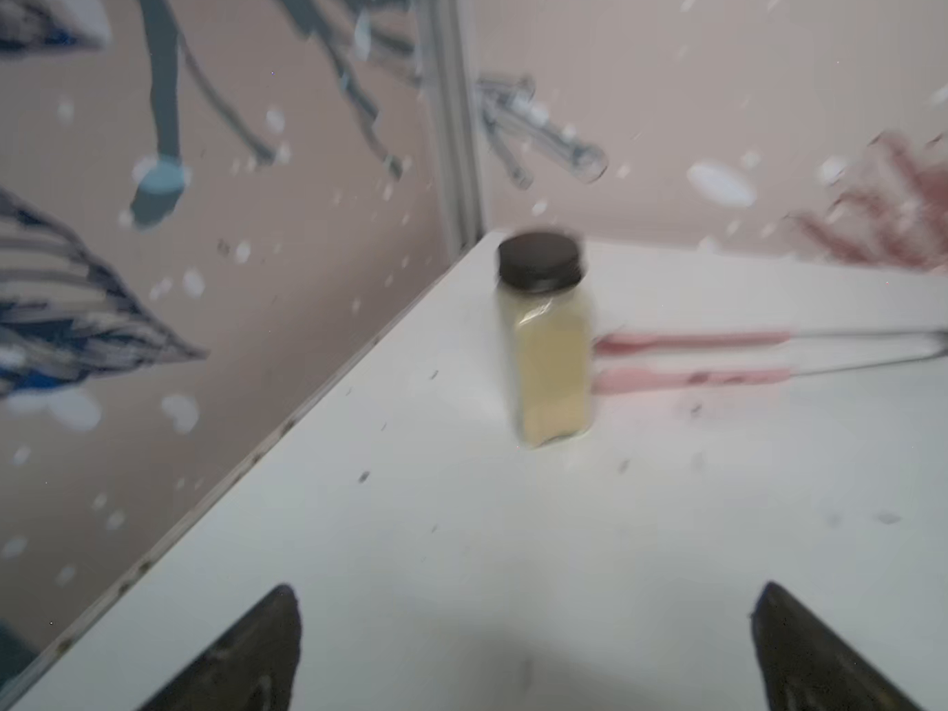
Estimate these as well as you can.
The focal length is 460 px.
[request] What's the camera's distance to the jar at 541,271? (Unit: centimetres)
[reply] 22 cm
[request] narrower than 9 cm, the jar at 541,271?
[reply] Yes
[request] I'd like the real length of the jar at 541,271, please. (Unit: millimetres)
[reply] 109 mm
